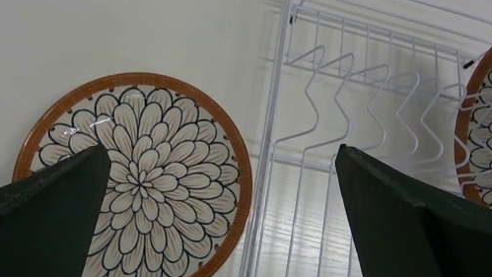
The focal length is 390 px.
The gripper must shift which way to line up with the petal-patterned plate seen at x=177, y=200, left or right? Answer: left
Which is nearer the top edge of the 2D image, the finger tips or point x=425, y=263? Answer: the finger tips
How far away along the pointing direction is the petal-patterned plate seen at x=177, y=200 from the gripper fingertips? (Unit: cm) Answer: 8.7 cm
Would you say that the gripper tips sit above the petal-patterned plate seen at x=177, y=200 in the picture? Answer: yes
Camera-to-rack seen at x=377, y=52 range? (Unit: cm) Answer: 46.9 cm
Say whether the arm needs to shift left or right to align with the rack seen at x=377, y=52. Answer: right
